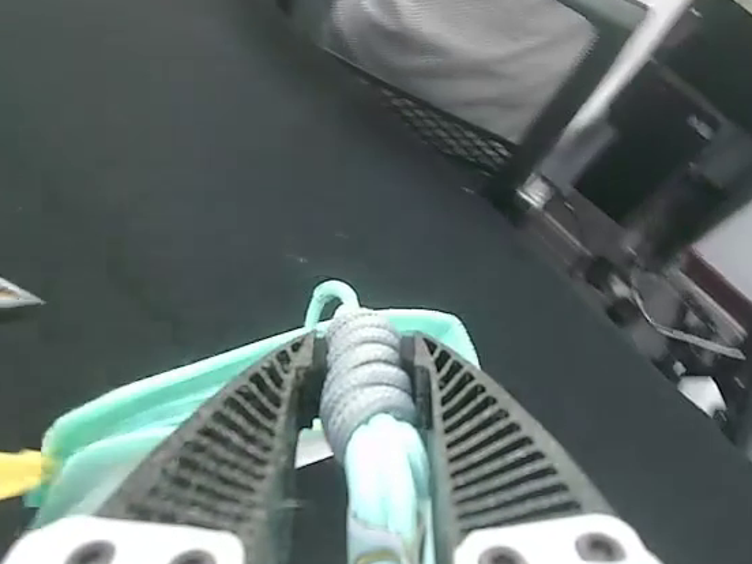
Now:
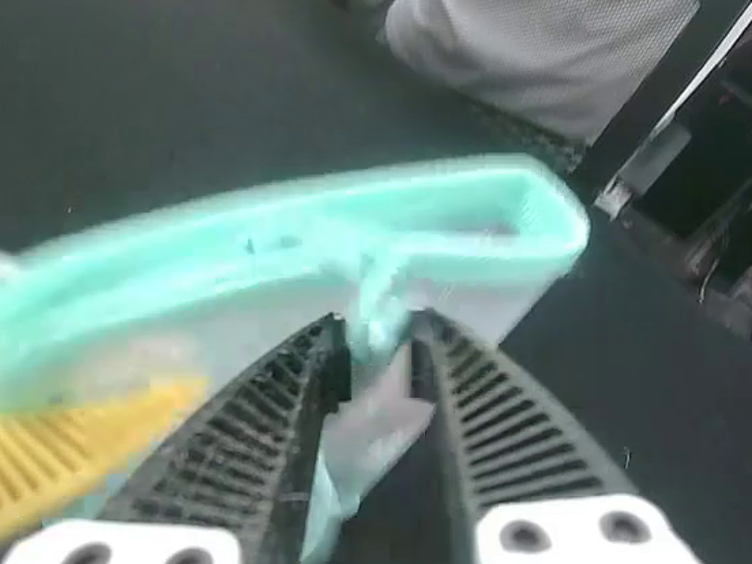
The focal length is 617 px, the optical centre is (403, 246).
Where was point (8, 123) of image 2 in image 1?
out of view
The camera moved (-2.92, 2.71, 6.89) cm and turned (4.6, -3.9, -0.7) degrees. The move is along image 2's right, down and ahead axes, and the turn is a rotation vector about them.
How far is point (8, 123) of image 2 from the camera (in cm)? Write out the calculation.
In image 1: out of view, so can't triangulate
Depth ≈ 37.6 cm
